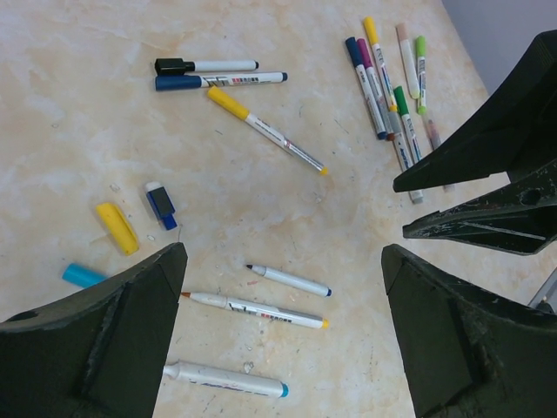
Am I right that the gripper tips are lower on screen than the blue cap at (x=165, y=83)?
yes
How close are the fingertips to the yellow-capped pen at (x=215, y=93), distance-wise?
21.8 cm
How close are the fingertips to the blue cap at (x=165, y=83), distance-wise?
21.8 cm
